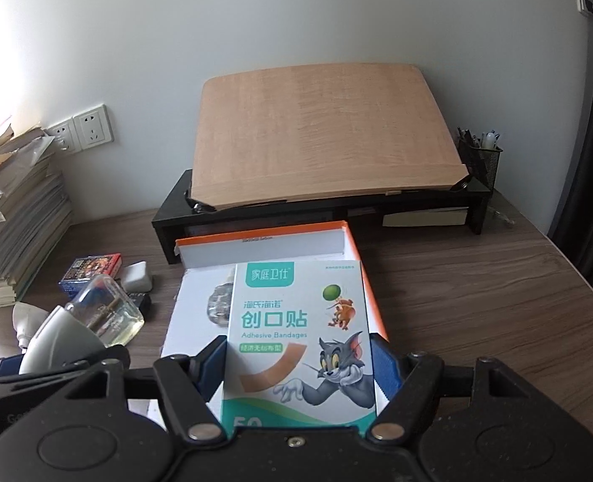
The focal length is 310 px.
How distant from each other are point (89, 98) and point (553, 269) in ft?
2.839

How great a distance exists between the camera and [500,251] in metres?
0.394

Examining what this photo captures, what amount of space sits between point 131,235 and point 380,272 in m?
0.440

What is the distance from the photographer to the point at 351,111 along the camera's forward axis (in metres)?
0.443

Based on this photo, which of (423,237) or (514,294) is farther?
(423,237)

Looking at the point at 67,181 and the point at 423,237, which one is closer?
the point at 423,237

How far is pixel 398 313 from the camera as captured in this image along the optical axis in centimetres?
32.5

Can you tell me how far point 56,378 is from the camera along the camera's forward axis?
0.101 m

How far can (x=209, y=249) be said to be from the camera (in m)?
0.406

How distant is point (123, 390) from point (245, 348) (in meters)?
0.063

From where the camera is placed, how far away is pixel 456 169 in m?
0.386

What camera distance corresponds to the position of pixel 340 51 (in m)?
0.476

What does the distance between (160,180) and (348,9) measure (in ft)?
1.599

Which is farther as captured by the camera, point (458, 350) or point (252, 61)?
point (252, 61)

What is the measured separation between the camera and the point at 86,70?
0.448 m

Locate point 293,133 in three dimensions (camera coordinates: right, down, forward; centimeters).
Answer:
(-0.4, -15.5, 43.2)

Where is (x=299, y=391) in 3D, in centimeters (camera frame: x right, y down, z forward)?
(0.1, 5.8, 11.2)

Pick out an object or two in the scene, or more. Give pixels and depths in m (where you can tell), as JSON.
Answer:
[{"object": "wooden board", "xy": [319, 139], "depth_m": 0.426}, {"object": "clear bottle", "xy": [219, 307]}]
